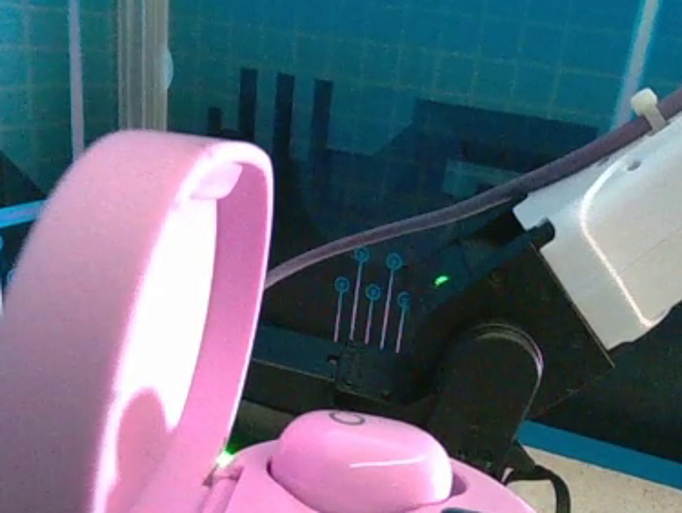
(1) Say whether the spot at (273, 157) is located less than 21 inches from the camera that shot this. Answer yes or no.
Solution: no
(2) Estimate the camera's range to the spot at (593, 20).
Solution: 24.3 inches
(3) Where along the depth axis is the spot at (435, 77), counting from the camera?
Solution: 26.9 inches
(4) In this picture, how far from the camera is the spot at (359, 173)?
Solution: 29.0 inches
(5) How far is the spot at (510, 77) from where the picture was taken?
Solution: 25.8 inches
(6) Give me the direct distance from the spot at (273, 157) to the spot at (359, 173).
Solution: 3.9 inches
(7) camera to the spot at (253, 55) distance pls
Solution: 29.6 inches
(8) 3.9 inches — is the spot at (664, 164) closer than that to the camera? Answer yes or no.
Solution: no
